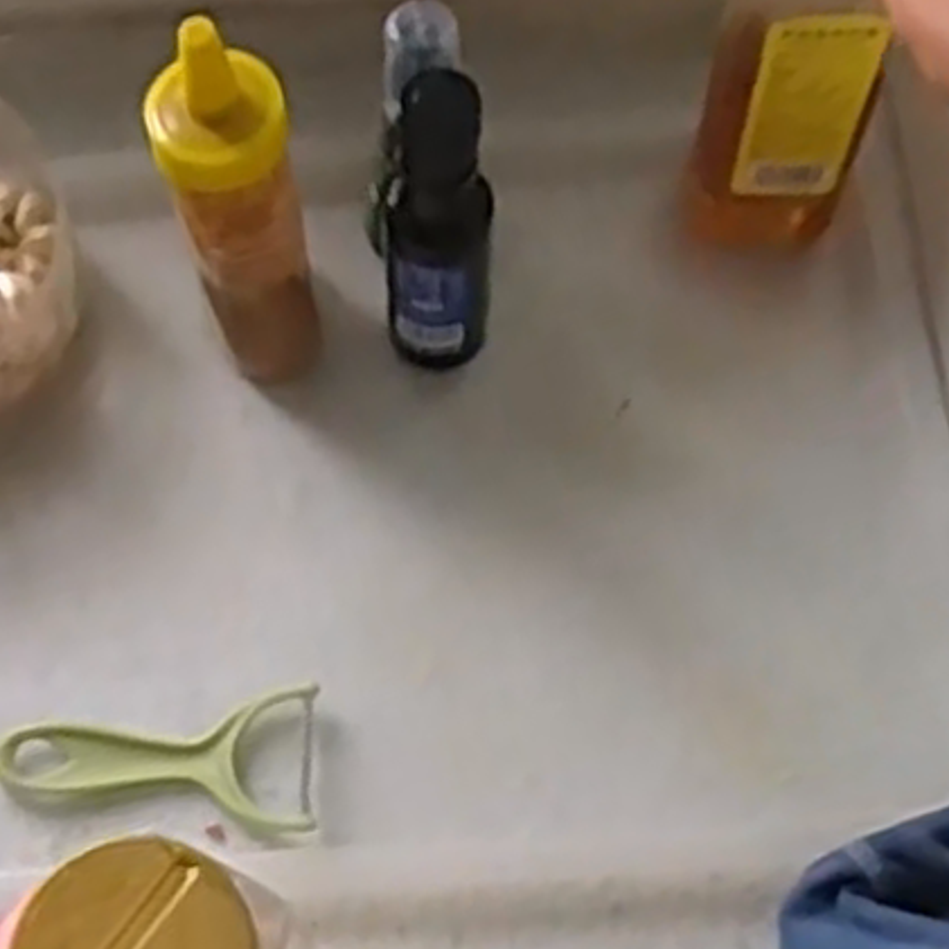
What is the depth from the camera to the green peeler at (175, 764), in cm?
61.6
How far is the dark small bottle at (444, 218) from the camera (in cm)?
62.8
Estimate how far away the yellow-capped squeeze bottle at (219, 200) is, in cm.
62.1
